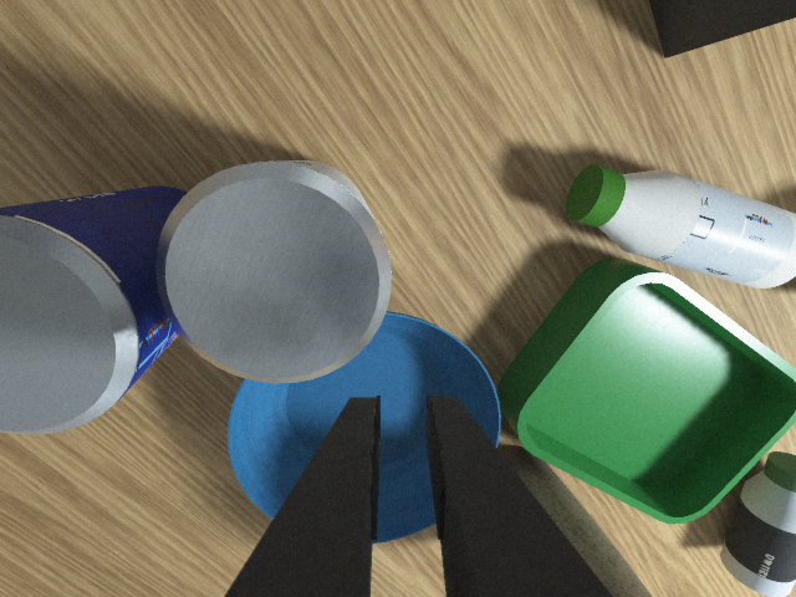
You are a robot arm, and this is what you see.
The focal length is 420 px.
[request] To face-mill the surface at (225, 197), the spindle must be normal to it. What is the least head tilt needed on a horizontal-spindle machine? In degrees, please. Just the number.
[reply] 90
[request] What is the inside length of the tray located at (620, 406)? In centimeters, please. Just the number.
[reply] 16.2
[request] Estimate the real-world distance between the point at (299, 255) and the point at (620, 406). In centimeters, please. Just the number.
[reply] 26.6
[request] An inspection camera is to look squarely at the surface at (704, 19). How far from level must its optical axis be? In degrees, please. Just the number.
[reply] 0
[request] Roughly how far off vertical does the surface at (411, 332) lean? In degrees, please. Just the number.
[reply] 42
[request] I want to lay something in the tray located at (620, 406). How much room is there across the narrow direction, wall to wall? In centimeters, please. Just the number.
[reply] 11.9
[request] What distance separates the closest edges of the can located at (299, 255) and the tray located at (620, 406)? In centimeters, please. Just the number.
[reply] 12.2
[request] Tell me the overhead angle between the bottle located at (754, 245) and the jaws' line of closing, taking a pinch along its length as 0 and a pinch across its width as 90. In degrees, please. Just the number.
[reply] 15
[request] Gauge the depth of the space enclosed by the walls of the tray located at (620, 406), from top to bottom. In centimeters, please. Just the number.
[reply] 2.9
